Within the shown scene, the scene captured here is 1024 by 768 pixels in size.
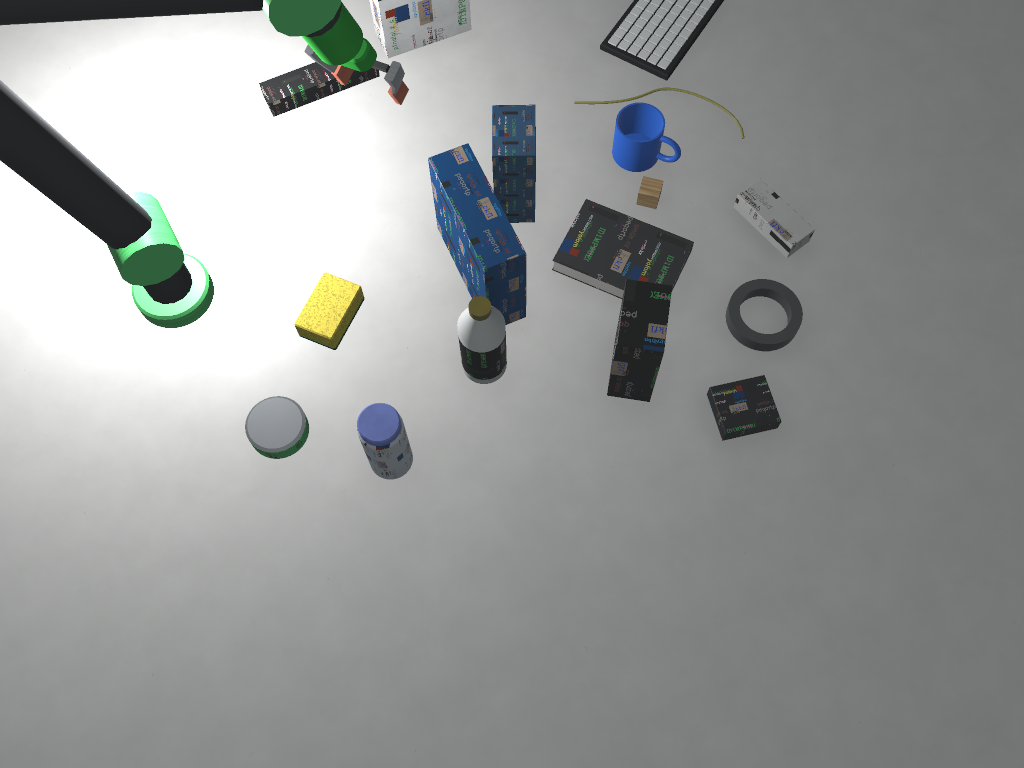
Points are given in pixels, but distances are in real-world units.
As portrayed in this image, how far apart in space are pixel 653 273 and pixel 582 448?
0.292 m

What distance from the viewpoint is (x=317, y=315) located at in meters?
1.493

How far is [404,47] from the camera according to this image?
1728 mm

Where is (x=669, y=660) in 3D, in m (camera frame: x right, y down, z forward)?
(0.205, 0.360, 1.327)

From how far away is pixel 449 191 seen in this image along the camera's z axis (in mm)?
1406

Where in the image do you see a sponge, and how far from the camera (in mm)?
(329,311), 1496 mm

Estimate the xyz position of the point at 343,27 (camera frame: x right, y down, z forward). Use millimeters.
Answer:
(-202, -428, 1224)

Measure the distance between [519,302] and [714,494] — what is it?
389mm

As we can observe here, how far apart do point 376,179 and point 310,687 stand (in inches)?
31.04

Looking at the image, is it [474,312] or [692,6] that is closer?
[474,312]

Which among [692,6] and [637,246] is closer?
[637,246]

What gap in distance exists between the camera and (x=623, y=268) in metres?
1.532

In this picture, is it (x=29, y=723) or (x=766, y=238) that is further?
(x=766, y=238)

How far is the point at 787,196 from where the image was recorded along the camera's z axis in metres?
1.615

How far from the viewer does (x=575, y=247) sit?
154.7 cm

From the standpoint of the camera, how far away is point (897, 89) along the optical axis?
169.8 centimetres

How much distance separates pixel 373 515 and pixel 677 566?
1.382 feet

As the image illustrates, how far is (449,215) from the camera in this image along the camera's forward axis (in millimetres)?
1446
